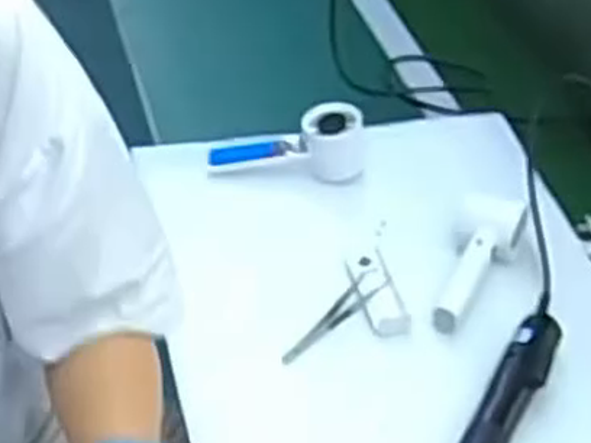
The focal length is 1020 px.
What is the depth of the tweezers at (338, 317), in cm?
86.9
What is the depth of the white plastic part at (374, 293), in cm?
89.1
